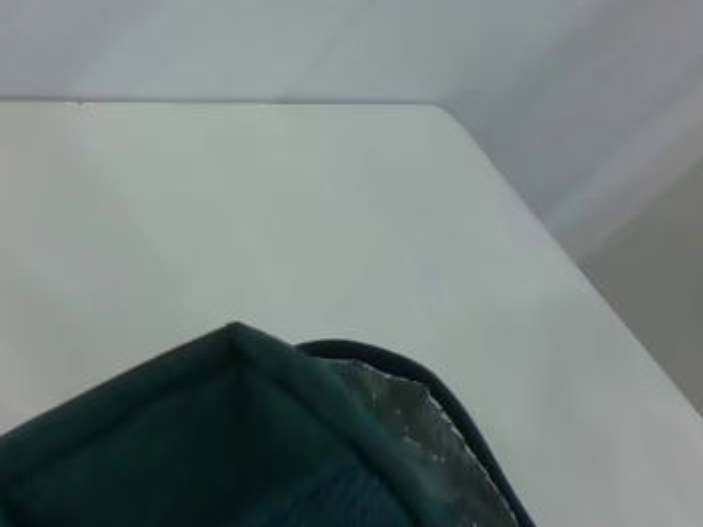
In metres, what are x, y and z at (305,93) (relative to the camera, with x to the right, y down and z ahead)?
(-0.028, -0.102, 0.738)

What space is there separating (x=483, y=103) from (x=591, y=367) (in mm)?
255

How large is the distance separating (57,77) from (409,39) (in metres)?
0.27

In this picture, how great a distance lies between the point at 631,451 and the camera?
744 mm

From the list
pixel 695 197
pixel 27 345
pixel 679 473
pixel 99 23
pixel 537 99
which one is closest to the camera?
pixel 27 345

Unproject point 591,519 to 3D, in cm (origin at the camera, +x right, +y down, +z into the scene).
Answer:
(12.7, 13.7, 66.0)

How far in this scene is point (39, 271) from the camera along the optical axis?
19.23 inches

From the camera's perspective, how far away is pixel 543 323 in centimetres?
77.9

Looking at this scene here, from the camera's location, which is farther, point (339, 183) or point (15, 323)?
point (339, 183)

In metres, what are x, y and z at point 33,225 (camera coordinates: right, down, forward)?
(-0.134, -0.016, 0.505)

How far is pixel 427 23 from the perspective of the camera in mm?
756

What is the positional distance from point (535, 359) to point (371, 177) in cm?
14.7

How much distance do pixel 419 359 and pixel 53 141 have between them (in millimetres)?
224

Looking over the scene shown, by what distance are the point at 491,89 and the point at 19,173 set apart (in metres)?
0.49

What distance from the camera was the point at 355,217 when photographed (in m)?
0.70

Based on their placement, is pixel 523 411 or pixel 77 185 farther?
pixel 523 411

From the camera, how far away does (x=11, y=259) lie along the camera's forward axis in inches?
18.95

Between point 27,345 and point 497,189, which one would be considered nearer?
point 27,345

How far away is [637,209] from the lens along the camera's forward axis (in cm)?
167.9

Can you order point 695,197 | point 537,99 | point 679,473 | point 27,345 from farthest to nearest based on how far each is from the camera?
point 695,197 > point 537,99 > point 679,473 > point 27,345

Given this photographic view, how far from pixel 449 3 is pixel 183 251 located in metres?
0.27

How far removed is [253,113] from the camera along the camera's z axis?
2.299 ft

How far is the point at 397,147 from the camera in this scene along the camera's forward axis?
0.80 meters
